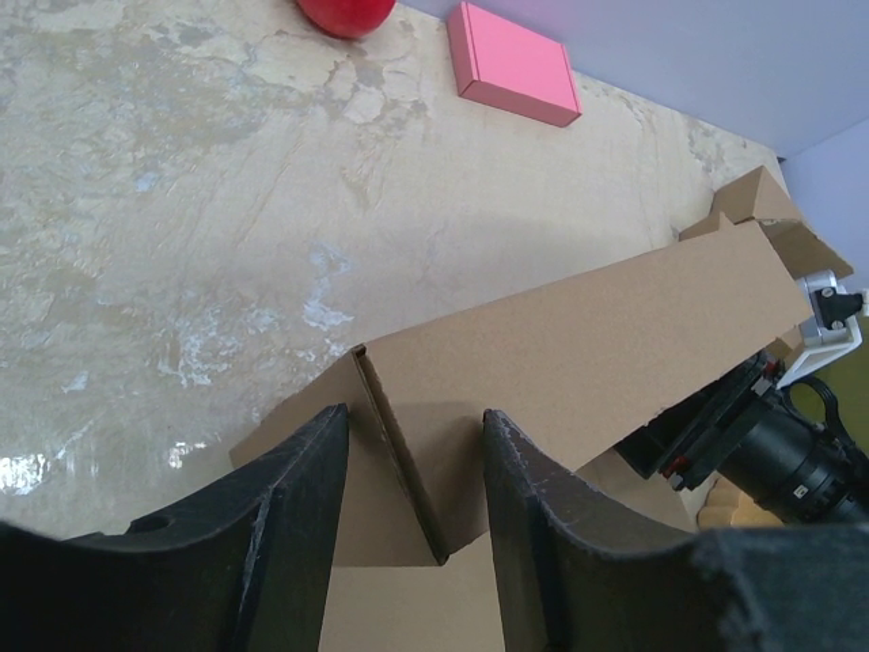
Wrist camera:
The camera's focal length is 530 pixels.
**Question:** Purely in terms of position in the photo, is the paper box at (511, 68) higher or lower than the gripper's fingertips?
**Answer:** The paper box at (511, 68) is higher in the photo.

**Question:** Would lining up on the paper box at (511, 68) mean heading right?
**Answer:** Yes

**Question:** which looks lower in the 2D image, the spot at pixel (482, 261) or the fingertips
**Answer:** In the 2D image, the fingertips appear lower than the spot at pixel (482, 261).

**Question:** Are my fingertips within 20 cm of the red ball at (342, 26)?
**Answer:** No

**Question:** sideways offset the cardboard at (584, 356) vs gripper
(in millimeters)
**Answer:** From here, 57 mm to the right.

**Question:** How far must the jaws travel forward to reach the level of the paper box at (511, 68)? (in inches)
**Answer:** Roughly 15.9 in ahead of the tips.

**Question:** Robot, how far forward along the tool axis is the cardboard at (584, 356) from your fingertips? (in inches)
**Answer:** Looks like 1.3 in.

